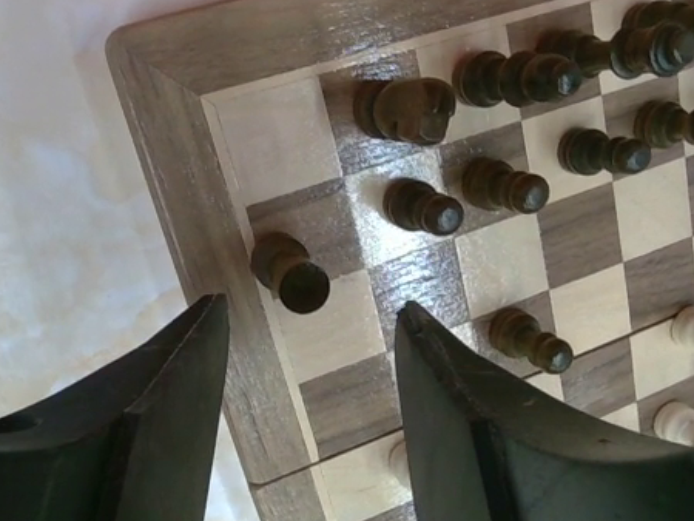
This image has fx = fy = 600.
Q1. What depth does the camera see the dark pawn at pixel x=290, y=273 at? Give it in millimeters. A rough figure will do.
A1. The dark pawn at pixel x=290, y=273 sits about 151 millimetres away.

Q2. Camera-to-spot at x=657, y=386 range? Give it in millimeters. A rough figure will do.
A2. Looks like 240 millimetres.

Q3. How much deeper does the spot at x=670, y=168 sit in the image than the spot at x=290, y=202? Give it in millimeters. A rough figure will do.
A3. By about 41 millimetres.

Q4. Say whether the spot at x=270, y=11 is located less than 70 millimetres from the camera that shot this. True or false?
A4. False

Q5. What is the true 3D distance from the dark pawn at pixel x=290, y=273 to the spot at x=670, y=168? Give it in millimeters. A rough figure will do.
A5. Just about 147 millimetres.

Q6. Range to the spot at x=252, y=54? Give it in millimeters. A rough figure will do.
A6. 162 millimetres or so.

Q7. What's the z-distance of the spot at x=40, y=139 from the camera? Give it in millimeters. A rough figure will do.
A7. 171 millimetres.

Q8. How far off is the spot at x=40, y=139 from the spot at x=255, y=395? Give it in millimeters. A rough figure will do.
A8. It's about 101 millimetres.

